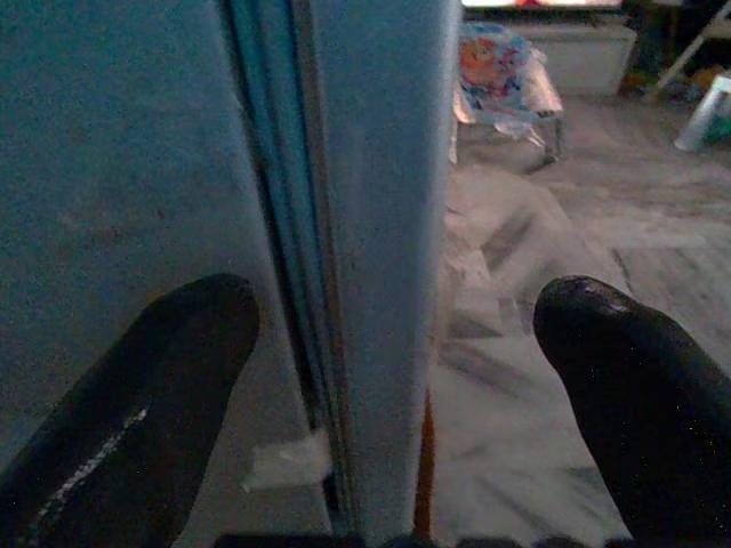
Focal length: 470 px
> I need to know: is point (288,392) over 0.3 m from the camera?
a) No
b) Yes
a) No
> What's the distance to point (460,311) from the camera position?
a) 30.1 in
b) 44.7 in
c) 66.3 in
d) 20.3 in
b) 44.7 in
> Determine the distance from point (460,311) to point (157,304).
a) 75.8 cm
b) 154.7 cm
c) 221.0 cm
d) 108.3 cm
d) 108.3 cm
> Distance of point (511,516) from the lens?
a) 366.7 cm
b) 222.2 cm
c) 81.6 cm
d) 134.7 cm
c) 81.6 cm
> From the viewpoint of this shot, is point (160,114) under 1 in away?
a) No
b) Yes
a) No
